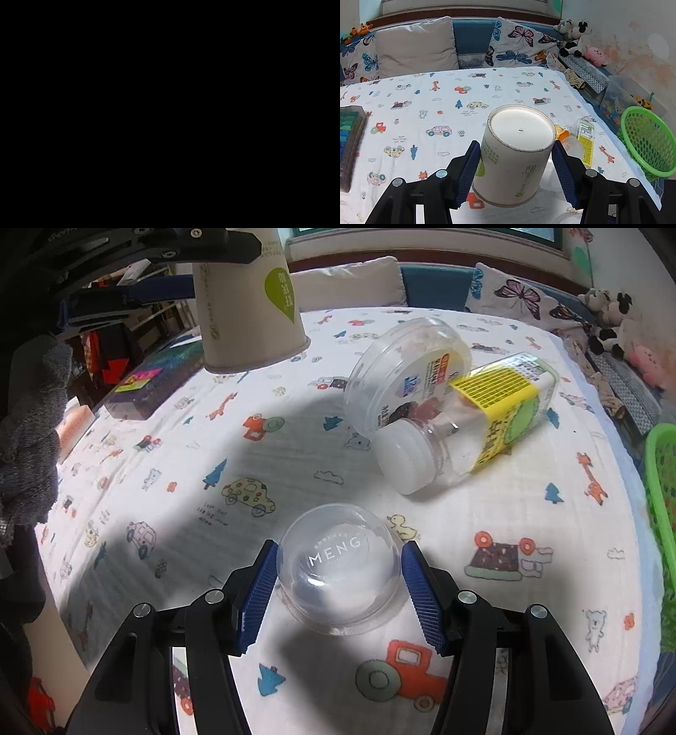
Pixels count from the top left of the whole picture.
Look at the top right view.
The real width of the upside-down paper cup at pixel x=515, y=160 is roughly 5.1 centimeters.
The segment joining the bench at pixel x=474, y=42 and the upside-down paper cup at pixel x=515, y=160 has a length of 114.6 centimeters.
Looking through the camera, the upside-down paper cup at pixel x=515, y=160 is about 9.9 centimeters away.
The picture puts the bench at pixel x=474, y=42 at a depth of 108.4 centimeters.
